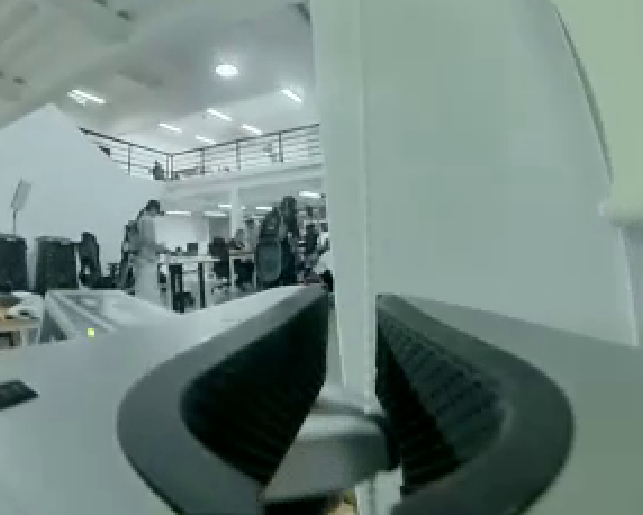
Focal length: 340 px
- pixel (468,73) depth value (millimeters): 214
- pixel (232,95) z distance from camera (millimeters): 3420
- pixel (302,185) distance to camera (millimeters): 3948
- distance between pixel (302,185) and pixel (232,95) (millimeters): 1313
